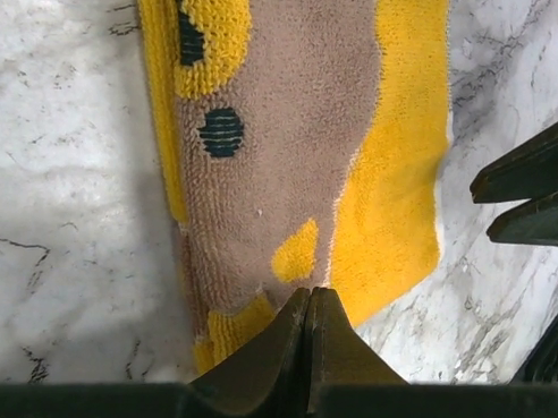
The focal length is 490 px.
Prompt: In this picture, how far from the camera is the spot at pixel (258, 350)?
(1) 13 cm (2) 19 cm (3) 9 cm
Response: 3

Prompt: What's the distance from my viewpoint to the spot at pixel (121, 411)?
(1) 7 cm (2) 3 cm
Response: 2

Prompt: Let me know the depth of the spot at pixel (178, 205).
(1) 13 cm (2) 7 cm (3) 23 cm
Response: 1

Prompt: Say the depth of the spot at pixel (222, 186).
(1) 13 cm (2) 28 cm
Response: 1

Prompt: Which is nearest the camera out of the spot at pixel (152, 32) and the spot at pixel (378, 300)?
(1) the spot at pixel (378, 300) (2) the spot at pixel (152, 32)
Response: 2

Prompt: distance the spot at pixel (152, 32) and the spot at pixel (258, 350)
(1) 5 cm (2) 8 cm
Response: 2

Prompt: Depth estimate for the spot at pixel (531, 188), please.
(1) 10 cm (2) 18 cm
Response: 2

